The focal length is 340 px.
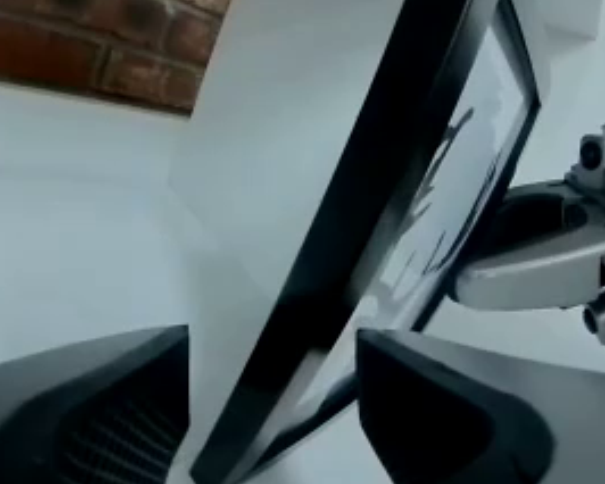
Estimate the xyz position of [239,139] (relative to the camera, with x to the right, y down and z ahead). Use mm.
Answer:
(-45, -73, 237)

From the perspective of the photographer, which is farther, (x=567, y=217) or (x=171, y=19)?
(x=171, y=19)

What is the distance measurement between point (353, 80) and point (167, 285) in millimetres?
165

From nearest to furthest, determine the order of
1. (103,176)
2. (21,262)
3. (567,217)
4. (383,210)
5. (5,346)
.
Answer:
(383,210) → (5,346) → (21,262) → (567,217) → (103,176)

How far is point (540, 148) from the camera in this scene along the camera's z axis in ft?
2.21

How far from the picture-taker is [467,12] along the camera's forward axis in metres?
0.06

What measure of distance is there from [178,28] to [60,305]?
29.7 cm

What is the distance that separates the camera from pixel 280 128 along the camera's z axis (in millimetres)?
211

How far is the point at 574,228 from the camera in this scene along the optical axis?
0.537 feet

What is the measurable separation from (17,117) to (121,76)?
134 mm

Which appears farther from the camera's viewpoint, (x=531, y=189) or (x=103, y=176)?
(x=103, y=176)

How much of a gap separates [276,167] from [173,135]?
0.13 metres

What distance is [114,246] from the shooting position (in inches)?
8.22

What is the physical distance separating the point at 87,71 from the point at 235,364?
0.29m

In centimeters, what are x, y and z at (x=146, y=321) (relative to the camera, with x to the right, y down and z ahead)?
(-8.1, 4.5, 17.6)

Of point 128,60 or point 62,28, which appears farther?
point 128,60

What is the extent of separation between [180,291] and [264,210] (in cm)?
7.5

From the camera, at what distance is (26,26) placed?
20.4cm

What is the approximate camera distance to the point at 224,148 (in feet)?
0.82

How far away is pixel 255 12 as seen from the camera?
0.22 metres

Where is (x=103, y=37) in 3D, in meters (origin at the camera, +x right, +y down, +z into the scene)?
(-0.191, -0.188, 0.256)

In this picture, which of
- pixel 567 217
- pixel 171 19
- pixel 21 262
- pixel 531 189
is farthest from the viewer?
pixel 171 19

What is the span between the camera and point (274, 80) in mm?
212
